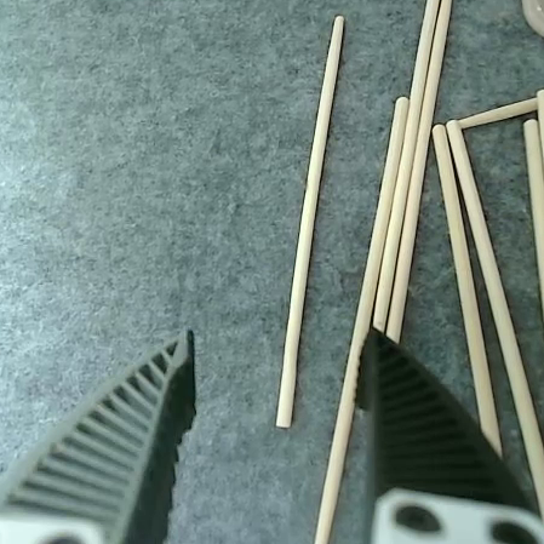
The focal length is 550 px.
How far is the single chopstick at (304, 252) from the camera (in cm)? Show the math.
Real span ~ 19.3 cm
Endpoints: (282, 426), (336, 17)
Apparent span = sqrt((336 - 282)**2 + (426 - 17)**2) = 413 px
Distance from the camera = focal length * real span / apparent span = 550 * 19.3 / 413 = 25.7 cm
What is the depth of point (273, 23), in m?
0.275
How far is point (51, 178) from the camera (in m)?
0.272
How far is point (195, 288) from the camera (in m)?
0.244
